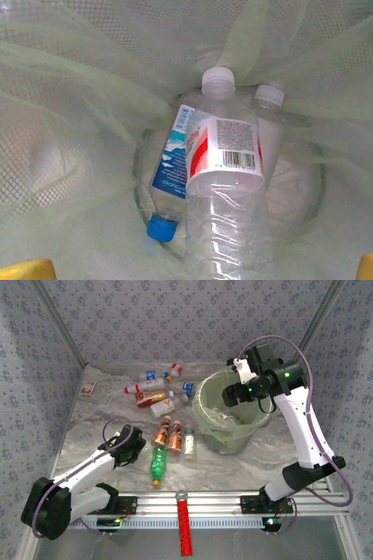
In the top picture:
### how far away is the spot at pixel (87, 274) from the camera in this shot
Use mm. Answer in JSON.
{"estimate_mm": 234}

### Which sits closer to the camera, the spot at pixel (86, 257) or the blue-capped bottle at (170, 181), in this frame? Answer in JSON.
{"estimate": "spot at pixel (86, 257)"}

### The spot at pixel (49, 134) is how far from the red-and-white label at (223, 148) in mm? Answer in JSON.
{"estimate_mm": 130}

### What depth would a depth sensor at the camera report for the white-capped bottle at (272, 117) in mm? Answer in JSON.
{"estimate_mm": 357}

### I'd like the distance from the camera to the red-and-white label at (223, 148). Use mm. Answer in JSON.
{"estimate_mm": 280}

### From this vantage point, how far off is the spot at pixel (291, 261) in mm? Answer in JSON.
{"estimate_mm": 389}

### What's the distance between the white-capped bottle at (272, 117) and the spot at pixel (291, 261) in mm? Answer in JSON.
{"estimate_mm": 166}

